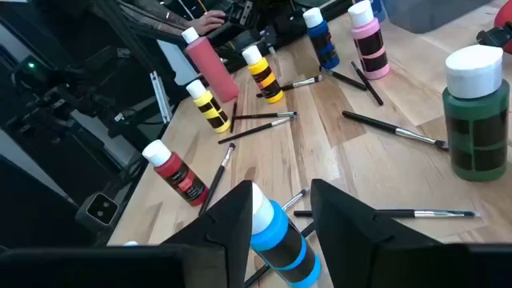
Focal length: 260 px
Prompt: If this image were displayed mirrored, would the white cap at column 474, row 63 show up on the left or right half?
Response: Left

Prompt: To check whether a tray fits between them, you run a ruler from the white cap at column 474, row 63 toward the yellow bottle at column 260, row 70. Which way in the picture does it point, left or right?
Response: Left

Prompt: Starting at the yellow bottle at column 260, row 70 in the picture, which direction, left or right, leads horizontally to the red bottle at column 173, row 170?
Response: Left

